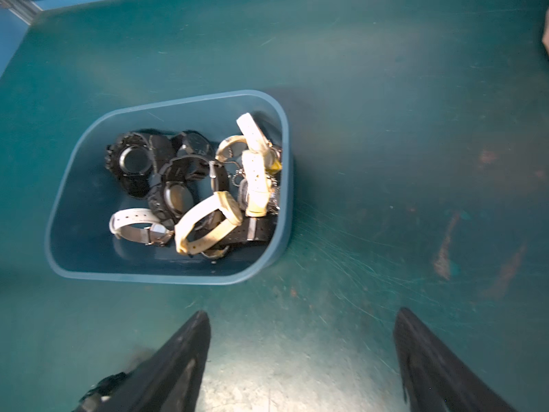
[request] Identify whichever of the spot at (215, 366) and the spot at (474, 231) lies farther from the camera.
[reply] the spot at (215, 366)
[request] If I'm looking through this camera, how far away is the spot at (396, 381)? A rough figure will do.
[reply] 18 cm
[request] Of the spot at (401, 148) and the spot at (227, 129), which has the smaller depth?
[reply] the spot at (401, 148)
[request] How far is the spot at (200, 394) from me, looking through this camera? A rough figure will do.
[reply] 23 cm
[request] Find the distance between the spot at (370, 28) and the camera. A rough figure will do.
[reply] 28 cm
